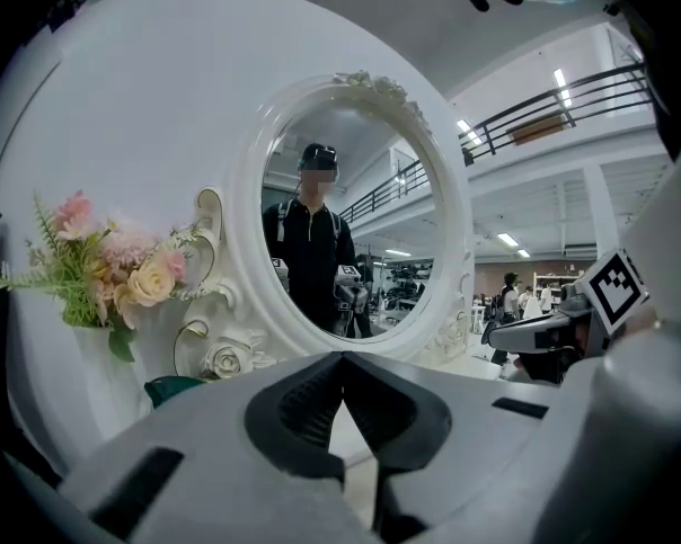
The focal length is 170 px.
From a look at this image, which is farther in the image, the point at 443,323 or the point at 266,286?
the point at 443,323

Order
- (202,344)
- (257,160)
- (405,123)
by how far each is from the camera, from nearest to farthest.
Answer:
(202,344)
(257,160)
(405,123)

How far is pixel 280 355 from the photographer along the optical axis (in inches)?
9.16

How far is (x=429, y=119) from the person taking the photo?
419 mm

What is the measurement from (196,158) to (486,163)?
3.110 meters

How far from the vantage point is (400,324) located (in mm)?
379

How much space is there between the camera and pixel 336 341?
262mm

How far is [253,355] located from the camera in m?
0.215

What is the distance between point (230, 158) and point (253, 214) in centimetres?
9.7

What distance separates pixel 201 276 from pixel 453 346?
58.4cm

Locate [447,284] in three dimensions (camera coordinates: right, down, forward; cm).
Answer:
(27.8, 3.3, 40.3)

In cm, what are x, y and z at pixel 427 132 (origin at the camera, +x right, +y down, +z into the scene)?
(24.6, -39.4, 36.6)

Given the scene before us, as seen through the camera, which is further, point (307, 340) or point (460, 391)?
point (307, 340)

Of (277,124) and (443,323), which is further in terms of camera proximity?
(443,323)

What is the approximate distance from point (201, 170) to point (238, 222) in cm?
10.3

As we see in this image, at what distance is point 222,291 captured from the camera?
193 millimetres

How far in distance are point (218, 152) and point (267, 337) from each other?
28.2cm

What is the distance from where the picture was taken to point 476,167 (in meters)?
1.908

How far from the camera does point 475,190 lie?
6.822ft

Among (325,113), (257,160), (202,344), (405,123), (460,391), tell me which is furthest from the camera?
(405,123)

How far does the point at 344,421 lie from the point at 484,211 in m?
3.922

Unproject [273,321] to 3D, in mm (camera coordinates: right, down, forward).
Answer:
(-90, 67, 217)

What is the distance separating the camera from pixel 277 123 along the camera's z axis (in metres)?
0.223
